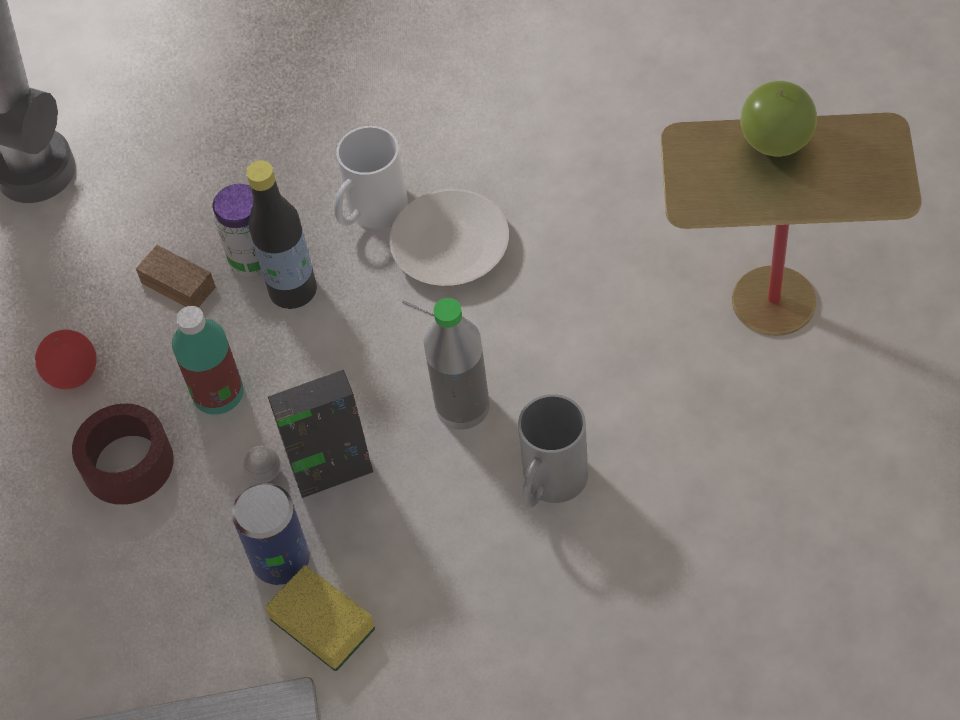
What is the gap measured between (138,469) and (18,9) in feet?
2.668

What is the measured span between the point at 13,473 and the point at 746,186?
904 millimetres

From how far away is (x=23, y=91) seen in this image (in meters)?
2.201

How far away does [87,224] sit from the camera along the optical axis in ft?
7.512

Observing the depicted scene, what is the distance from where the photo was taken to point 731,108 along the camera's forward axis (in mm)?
2314

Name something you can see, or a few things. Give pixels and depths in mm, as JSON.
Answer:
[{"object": "block", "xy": [175, 277], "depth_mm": 2195}]

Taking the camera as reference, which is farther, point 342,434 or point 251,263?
point 251,263

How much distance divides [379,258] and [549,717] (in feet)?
2.084

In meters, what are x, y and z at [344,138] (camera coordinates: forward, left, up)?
(2.194, 0.165, 0.270)

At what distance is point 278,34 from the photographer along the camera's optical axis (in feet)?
8.013

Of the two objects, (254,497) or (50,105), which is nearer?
(254,497)

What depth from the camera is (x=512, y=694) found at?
1.905m

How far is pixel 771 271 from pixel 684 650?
463 mm

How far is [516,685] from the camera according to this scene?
6.268 feet

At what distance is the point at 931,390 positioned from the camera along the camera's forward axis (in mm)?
2067

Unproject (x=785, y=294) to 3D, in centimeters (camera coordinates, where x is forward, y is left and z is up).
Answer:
(214.4, -36.4, 7.8)

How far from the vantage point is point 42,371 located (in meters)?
2.115
